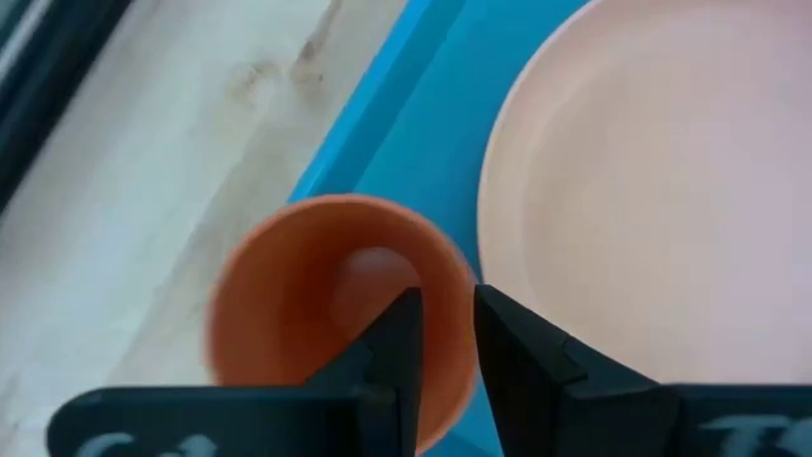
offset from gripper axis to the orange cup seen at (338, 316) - Left 39mm / down 31mm.
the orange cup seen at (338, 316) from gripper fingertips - 67mm.
